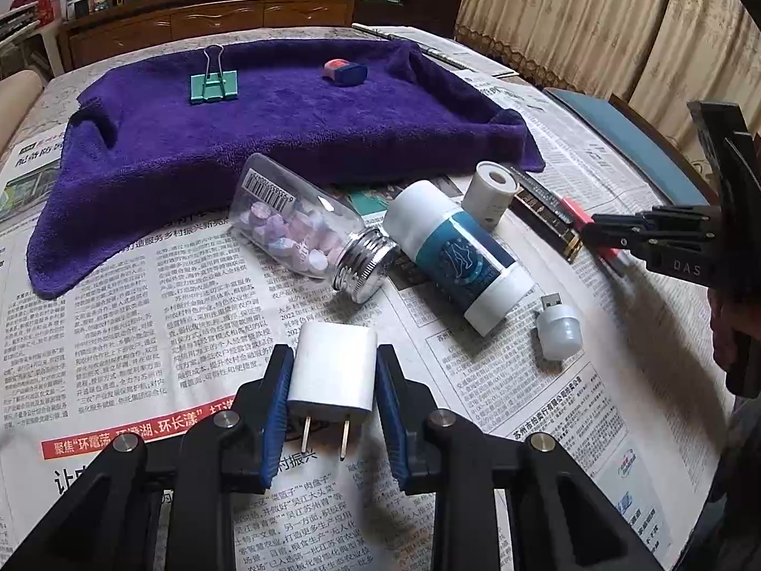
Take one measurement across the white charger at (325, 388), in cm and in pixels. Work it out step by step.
Actual span: about 2.6 cm
Edges: (290, 383), (373, 396)
Apparent span = sqrt((373 - 290)^2 + (396 - 383)^2) = 84 px
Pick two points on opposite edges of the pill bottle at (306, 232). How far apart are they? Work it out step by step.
Actual span: about 3.7 cm
Edges: (285, 266), (330, 196)
Apparent span = sqrt((330 - 285)^2 + (266 - 196)^2) = 83 px
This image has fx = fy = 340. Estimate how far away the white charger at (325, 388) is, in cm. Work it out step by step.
Distance = focal length * actual span / apparent span = 340 * 2.6 / 84 = 10.5 cm
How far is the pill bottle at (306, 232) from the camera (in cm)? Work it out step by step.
Distance = focal length * actual span / apparent span = 340 * 3.7 / 83 = 15.2 cm
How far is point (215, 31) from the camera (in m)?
1.52
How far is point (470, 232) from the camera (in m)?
0.14
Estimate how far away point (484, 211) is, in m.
0.19
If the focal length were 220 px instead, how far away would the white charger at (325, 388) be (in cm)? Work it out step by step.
Distance = focal length * actual span / apparent span = 220 * 2.6 / 84 = 6.8 cm
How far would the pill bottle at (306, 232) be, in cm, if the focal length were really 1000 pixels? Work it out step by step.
Distance = focal length * actual span / apparent span = 1000 * 3.7 / 83 = 44.6 cm
